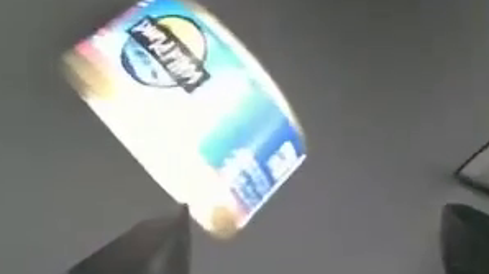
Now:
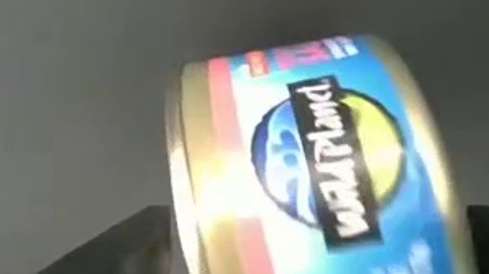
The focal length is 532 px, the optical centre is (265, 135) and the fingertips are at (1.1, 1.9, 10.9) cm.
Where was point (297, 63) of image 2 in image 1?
[125, 19]
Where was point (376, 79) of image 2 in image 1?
[172, 6]
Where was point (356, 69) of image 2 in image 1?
[159, 6]
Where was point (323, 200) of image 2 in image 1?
[172, 72]
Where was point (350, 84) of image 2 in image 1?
[159, 14]
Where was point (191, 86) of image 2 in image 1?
[70, 58]
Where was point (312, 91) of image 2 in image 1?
[140, 27]
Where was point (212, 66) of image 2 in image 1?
[77, 46]
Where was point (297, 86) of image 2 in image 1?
[131, 28]
